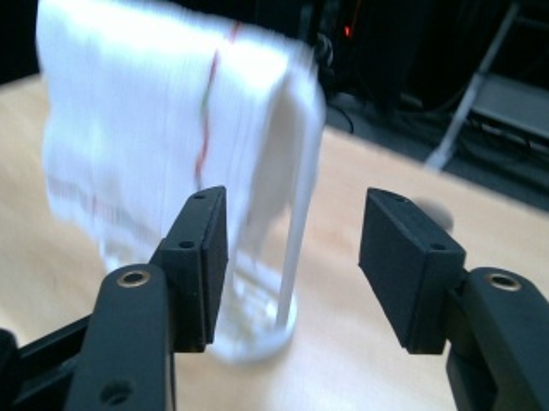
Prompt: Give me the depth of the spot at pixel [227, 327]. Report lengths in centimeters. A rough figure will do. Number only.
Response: 25

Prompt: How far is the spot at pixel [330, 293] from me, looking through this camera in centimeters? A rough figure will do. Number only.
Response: 30

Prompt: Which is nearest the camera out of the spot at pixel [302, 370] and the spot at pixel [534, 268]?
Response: spot at pixel [302, 370]

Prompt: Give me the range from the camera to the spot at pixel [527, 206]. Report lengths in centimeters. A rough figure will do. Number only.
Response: 145

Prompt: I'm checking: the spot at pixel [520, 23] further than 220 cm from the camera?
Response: no

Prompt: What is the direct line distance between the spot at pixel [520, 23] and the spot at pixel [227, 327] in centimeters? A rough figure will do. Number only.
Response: 162

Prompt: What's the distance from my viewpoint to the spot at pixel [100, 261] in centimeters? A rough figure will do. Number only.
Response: 30

